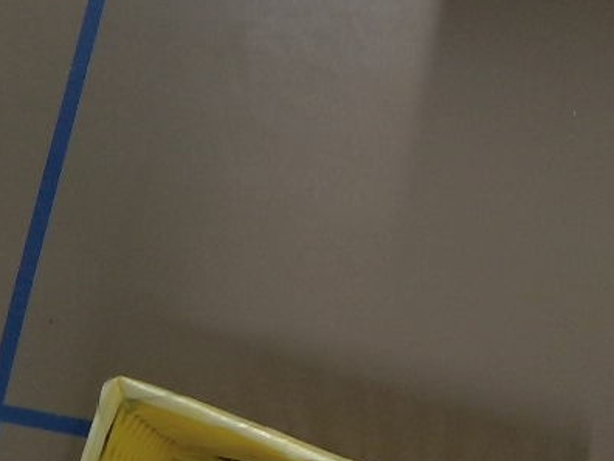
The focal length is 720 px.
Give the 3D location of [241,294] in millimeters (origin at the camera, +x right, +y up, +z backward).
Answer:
(-39, -37, -426)

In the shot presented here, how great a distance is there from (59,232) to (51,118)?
6.7cm

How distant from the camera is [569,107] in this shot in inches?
17.75

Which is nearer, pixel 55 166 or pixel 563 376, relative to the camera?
pixel 55 166

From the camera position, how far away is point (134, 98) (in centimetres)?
41.7

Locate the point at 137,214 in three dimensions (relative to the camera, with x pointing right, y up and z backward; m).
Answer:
(-0.100, 0.009, -0.418)

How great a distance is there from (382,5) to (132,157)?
0.586 feet

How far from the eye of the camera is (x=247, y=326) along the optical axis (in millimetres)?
426

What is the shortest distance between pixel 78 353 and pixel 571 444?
299mm

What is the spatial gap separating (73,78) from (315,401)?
0.783ft

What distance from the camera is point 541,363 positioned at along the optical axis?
0.449 m

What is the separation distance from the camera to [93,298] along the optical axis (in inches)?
16.36

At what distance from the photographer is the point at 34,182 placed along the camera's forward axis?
0.411 metres

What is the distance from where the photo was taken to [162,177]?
0.420 meters

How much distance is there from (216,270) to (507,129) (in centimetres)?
19.9

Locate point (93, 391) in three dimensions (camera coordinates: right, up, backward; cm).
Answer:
(-12.4, -9.3, -41.6)

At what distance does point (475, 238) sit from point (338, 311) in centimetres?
9.5

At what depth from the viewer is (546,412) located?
1.472 ft

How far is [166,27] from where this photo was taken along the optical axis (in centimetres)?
41.9

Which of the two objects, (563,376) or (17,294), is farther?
(563,376)
